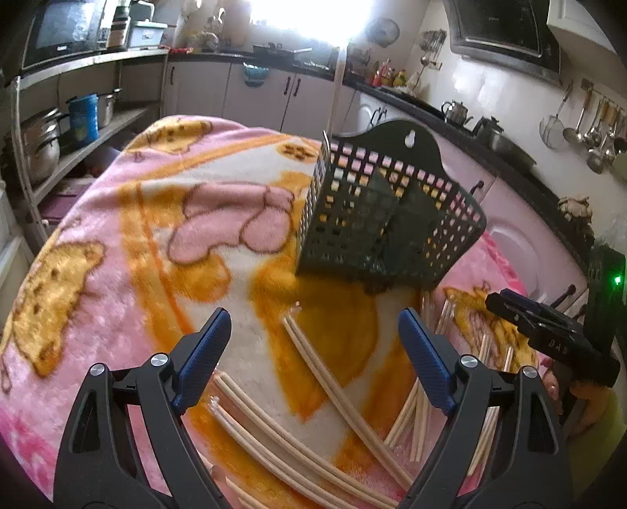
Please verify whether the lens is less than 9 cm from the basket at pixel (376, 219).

nope

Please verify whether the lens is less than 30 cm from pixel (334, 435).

yep

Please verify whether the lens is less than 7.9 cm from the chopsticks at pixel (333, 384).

nope

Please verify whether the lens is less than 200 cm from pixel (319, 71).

yep

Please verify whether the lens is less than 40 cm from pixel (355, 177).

yep

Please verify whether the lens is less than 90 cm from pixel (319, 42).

nope

